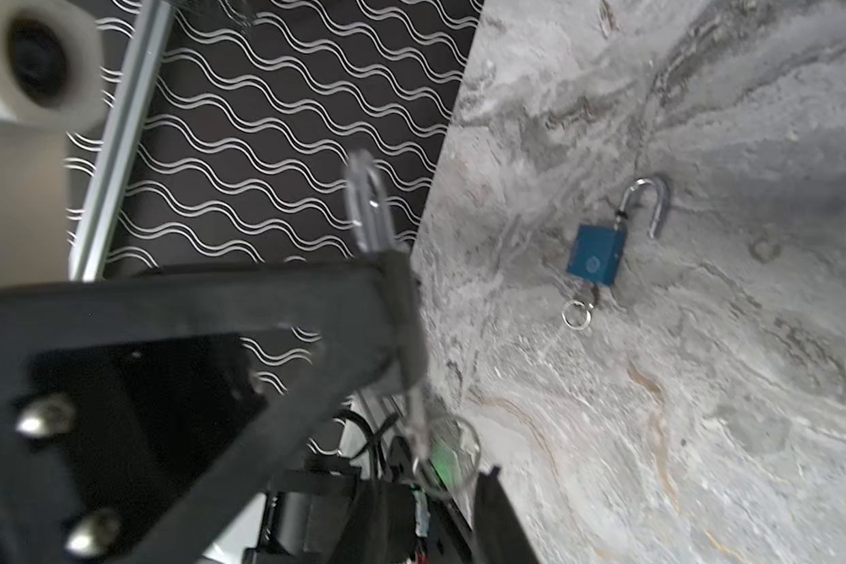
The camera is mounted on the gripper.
**Question:** how far left or right do the fingers have to go to be in line with the small blue padlock at column 600, row 243
I need it in cm.
**Answer:** 11.7 centimeters to the right to line up with the small blue padlock at column 600, row 243.

**Question:** Given the gripper's current pointing direction, how far ahead of the fingertips is the small blue padlock at column 600, row 243 in cm?
**Answer:** 21.0 centimeters from the fingertips.

